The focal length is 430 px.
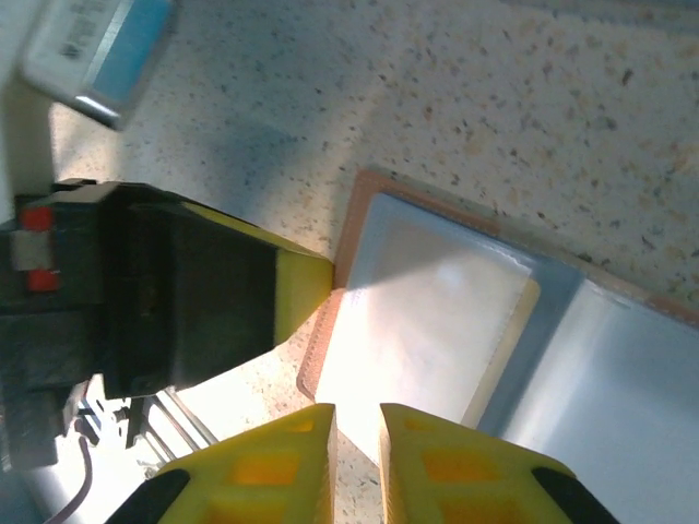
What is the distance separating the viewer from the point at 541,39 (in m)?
0.120

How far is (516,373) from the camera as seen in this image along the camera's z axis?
12.7 centimetres

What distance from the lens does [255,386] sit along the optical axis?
0.227 m

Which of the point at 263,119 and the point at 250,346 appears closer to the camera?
the point at 250,346

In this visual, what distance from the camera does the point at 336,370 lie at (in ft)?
0.588

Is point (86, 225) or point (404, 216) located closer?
point (86, 225)

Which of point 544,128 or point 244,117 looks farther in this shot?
point 244,117

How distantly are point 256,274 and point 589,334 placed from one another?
9.9cm

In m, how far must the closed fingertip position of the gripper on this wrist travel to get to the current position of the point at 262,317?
0.062

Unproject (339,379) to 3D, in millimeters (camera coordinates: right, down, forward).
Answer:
(-5, 47, 179)

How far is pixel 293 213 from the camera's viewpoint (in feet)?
0.624

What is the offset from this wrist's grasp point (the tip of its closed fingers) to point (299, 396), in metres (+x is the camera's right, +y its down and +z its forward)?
(-0.026, 0.028, 0.112)

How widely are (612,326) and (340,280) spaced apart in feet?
0.320

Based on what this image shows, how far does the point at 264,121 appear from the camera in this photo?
0.193 meters

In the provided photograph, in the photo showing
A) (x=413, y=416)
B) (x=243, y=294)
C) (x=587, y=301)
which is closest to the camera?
(x=413, y=416)

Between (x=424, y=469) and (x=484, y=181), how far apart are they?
0.097 meters

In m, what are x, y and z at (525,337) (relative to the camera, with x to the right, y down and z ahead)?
(0.051, 0.021, 0.123)

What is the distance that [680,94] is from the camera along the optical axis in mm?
102

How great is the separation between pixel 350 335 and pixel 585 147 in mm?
104

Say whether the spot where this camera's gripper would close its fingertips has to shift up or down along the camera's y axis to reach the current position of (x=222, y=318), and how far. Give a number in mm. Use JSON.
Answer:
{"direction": "up", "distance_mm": 18}

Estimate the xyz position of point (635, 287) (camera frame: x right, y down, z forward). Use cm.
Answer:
(7.6, 0.6, 11.3)

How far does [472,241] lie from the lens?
0.129 m

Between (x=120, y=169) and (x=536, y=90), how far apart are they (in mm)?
266

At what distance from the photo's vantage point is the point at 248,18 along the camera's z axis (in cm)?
19.1

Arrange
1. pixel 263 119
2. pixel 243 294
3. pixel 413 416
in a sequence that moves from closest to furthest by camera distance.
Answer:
pixel 413 416 → pixel 243 294 → pixel 263 119

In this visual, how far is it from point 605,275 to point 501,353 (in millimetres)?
36

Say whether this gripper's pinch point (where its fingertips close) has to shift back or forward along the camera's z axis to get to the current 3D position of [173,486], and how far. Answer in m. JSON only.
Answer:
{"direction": "back", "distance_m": 0.034}
